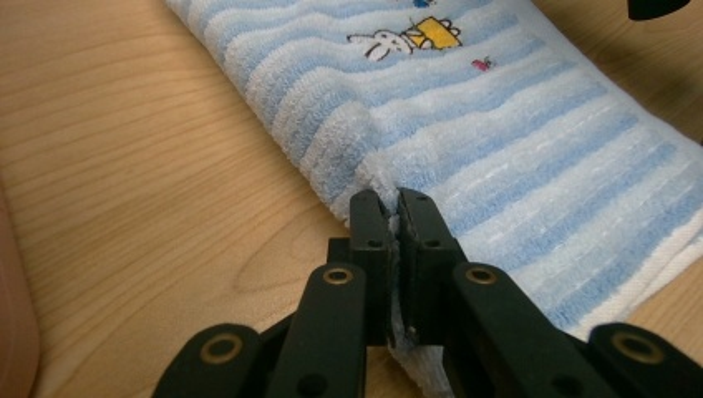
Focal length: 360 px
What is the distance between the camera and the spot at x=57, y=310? That's 10.1 cm.
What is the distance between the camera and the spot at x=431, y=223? That's 8.5 cm.
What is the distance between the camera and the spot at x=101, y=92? That's 14.5 cm.
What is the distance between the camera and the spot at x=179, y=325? That's 10.3 cm.
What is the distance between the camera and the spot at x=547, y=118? That's 14.9 cm.
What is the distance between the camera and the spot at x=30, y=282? That's 10.5 cm.
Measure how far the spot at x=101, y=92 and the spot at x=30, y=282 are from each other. It comes to 7.9 cm.
